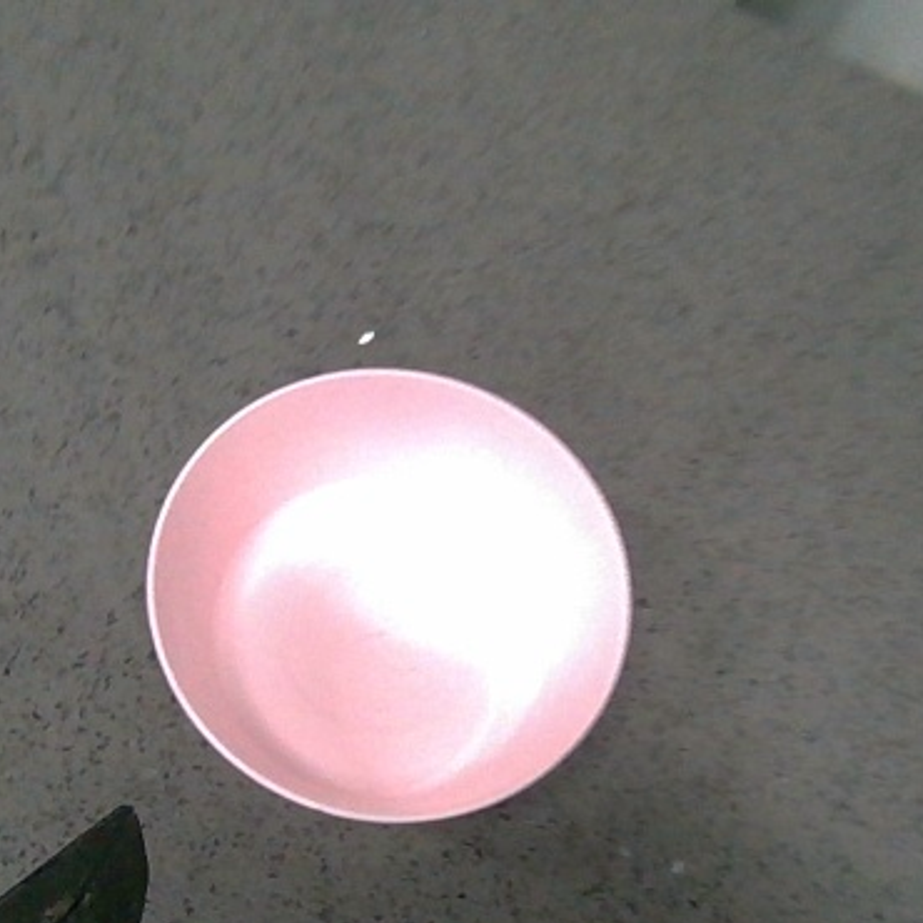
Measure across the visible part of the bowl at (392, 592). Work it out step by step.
Actual span: about 12.0 cm
Edges: (159, 520), (620, 673)
Span in the image = sqrt((620 - 159)^2 + (673 - 520)^2) = 486 px
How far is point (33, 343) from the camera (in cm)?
30.5
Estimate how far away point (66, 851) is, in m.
0.090
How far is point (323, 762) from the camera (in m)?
0.270
